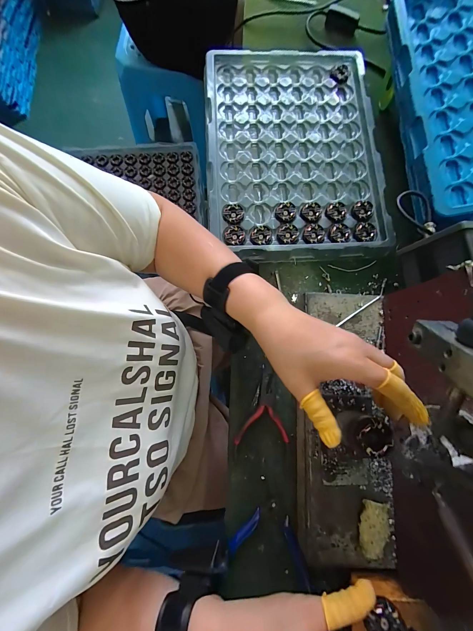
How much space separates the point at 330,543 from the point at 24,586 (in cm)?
26.5

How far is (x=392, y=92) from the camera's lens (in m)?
0.40

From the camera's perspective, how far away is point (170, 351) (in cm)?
27.4

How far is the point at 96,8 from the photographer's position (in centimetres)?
154.3

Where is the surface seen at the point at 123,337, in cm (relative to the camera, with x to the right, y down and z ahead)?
(-10.0, 2.0, 22.4)

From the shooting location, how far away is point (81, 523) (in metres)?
0.19

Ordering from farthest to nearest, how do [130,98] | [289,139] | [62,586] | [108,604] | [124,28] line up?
[130,98] > [124,28] > [289,139] > [108,604] > [62,586]

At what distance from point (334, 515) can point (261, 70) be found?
0.67 metres

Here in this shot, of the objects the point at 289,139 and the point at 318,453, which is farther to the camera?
the point at 289,139

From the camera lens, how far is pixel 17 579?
16.1 centimetres

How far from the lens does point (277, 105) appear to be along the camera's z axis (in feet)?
1.41

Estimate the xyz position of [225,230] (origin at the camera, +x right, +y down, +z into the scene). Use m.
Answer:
(-0.017, -0.127, 0.377)

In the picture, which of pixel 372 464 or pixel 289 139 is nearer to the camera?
pixel 372 464

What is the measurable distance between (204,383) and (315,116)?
1.698 ft

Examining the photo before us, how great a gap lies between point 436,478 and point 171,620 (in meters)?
0.27

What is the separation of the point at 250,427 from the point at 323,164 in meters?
0.42

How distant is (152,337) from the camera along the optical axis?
25.3 cm

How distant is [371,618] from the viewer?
8.33 inches

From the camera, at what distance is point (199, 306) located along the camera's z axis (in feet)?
1.75

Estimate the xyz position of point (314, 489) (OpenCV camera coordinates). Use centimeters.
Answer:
(8.5, 19.0, 27.7)

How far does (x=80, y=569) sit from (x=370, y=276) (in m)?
0.45

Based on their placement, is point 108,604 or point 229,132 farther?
point 229,132

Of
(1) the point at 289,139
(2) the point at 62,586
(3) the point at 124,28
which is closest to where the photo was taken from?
(2) the point at 62,586
